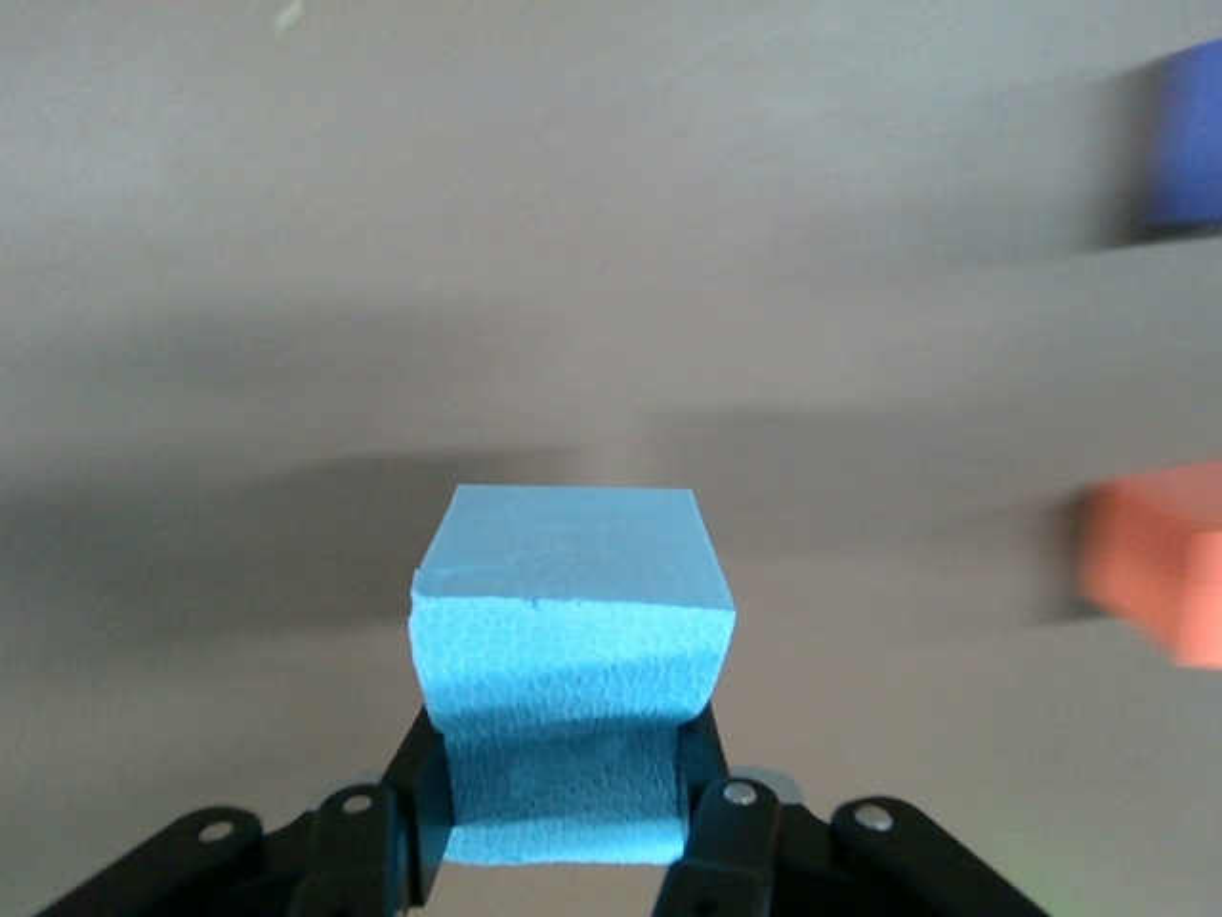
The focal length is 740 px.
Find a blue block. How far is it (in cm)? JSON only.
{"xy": [569, 625], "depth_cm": 12.4}
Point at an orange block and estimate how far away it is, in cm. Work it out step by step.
Pixel: (1152, 545)
Opposite edges: (1150, 472), (1150, 637)
Apparent span = 637 - 472 = 165 px
True span ≈ 7.0 cm
Depth = focal length × true span / apparent span = 740 × 7.0 / 165 = 31.4 cm
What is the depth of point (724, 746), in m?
0.35
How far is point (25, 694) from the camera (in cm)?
30.6
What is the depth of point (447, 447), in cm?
29.0
